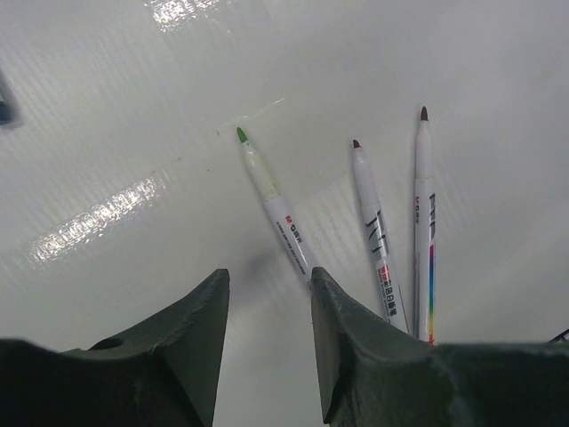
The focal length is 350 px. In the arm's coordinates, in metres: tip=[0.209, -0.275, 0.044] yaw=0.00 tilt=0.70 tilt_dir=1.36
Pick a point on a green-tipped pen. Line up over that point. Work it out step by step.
Green-tipped pen: pixel (276, 205)
Where the gripper would land: (262, 257)
Offset right in the picture ≈ 0.006 m
Offset up in the picture ≈ 0.027 m
Picture right, in the arm's axes = (cos(yaw), sin(yaw)) = (cos(0.00), sin(0.00)) = (1.000, 0.000)
Picture up, in the arm's axes = (-sin(yaw), cos(yaw)) = (0.000, 1.000)
Move = offset right × picture right + offset up × picture up = 0.006 × (1.000, 0.000) + 0.027 × (0.000, 1.000) = (0.006, 0.027) m
Target = tip + move = (0.209, -0.275) + (0.006, 0.027) = (0.215, -0.248) m
Length of the move = √(0.006² + 0.027²) = 0.028 m
Lined up before the move (within 0.02 m)? 0.028 ≥ 0.02, so no
